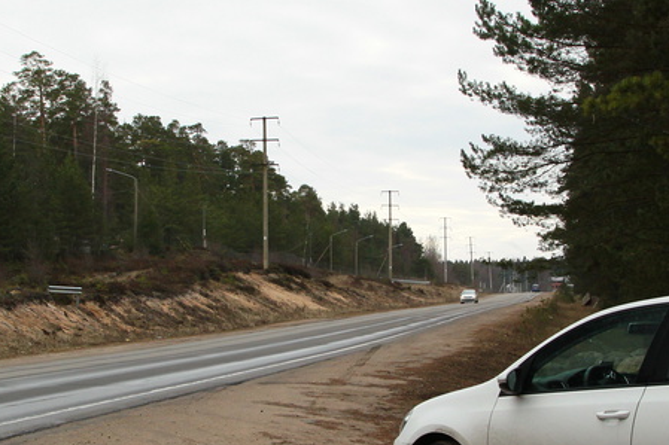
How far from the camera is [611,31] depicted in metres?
24.0

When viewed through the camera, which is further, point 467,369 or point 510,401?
point 467,369

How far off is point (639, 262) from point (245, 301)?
119ft

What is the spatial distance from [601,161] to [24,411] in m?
17.8

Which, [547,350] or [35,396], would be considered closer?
[547,350]

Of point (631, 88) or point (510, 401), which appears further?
point (631, 88)

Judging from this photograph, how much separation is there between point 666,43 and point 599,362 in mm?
14910

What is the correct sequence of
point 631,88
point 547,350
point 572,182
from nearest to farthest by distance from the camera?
1. point 547,350
2. point 631,88
3. point 572,182

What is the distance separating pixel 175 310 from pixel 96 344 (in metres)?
11.7

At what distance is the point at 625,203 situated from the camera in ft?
92.5

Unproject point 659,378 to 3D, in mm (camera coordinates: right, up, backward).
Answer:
(1827, -883, -5870)

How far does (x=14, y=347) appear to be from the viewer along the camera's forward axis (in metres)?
32.6

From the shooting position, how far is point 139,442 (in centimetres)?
1120

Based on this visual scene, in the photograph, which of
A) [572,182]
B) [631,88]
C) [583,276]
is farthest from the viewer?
[583,276]

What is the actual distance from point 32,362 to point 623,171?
16354 mm

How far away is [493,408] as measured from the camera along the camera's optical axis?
21.9 feet

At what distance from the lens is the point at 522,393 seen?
258 inches

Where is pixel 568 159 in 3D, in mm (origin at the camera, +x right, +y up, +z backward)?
(6379, 1707, -28404)

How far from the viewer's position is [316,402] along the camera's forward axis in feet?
53.0

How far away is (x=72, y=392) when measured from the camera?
17.4 metres

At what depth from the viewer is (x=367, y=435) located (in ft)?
42.5

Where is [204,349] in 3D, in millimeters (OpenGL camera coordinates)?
(-4078, -3981, -31991)

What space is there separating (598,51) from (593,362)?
63.0 feet
